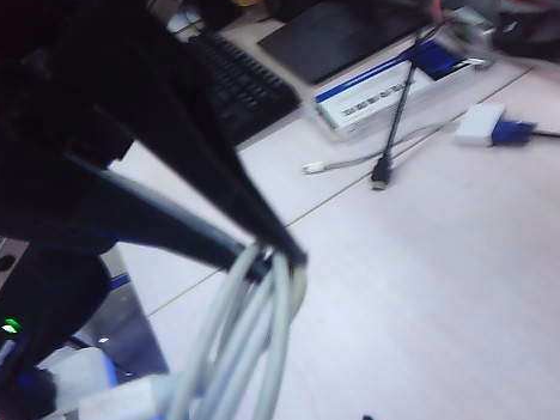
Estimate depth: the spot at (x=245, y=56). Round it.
That's 92 cm.
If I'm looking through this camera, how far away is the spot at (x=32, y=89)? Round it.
The spot at (x=32, y=89) sits about 15 cm away.
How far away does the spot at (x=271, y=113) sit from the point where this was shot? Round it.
79 cm from the camera.
